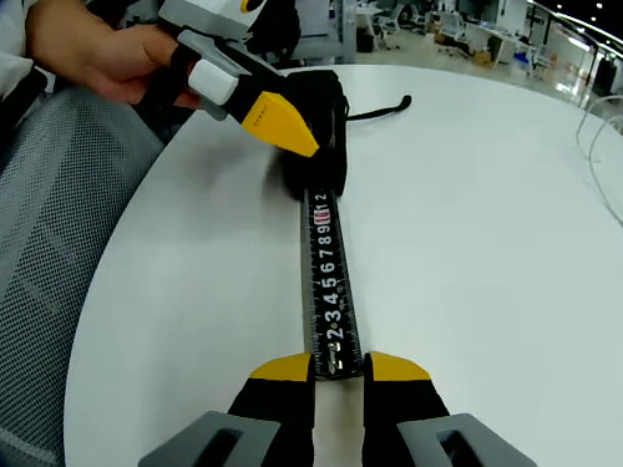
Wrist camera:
> The small dark tape measure is how far from the camera?
Options: 216 mm | 130 mm
130 mm
> Width across the small dark tape measure, please.
23 mm.
